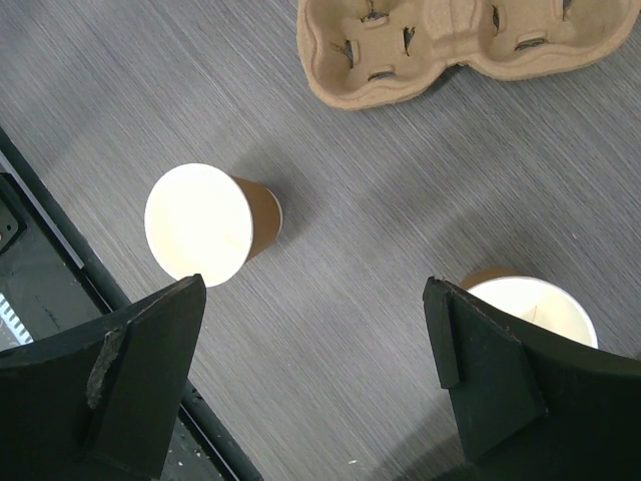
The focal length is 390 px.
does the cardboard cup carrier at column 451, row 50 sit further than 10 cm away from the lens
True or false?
true

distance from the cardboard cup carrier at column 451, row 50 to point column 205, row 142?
My estimate is 22.7 cm.

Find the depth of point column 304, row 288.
Its depth is about 36.2 cm.

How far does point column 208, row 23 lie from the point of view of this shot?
I'd say 35.2 cm.

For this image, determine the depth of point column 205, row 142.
I'd say 36.9 cm.

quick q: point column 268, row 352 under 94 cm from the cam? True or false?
true

